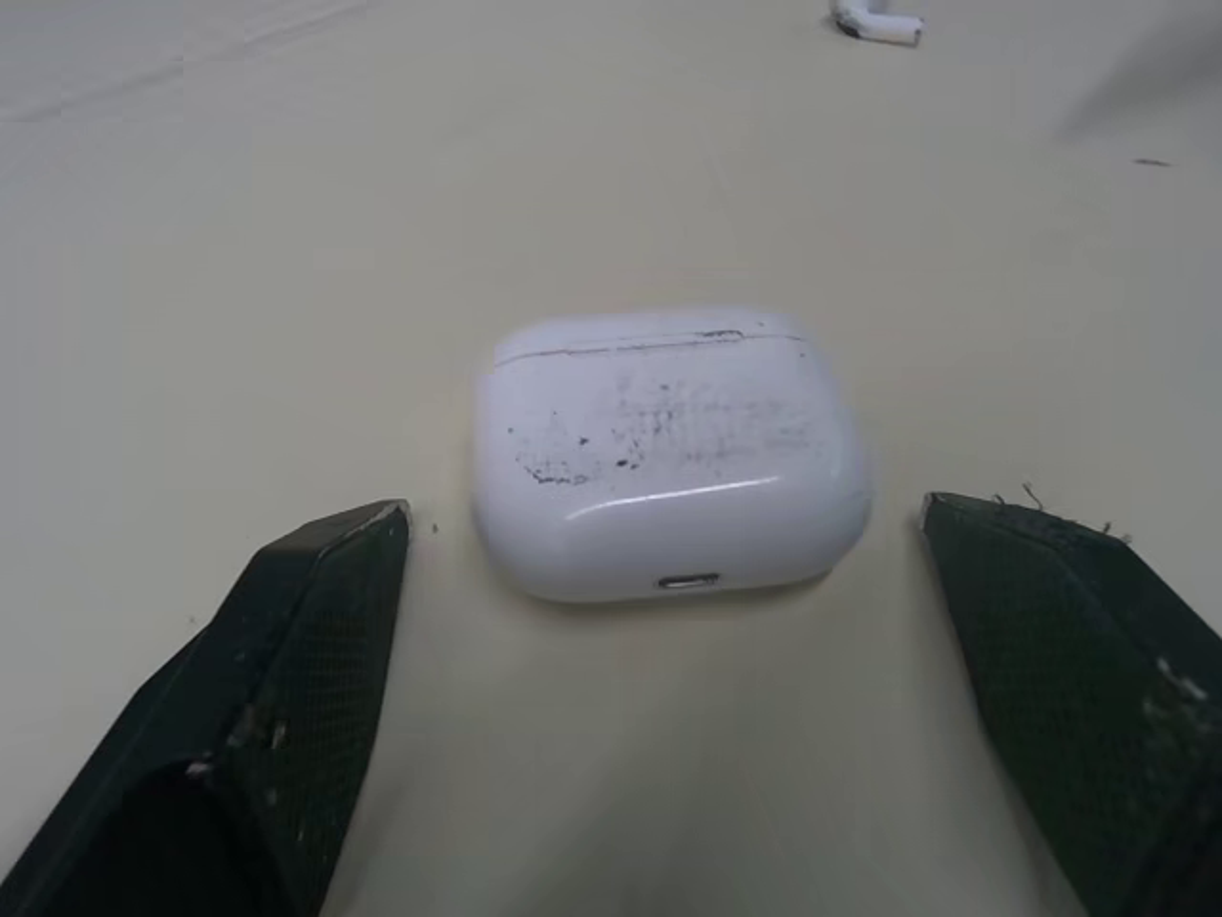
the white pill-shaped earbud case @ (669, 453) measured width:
5 centimeters
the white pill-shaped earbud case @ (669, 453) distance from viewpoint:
9 centimeters
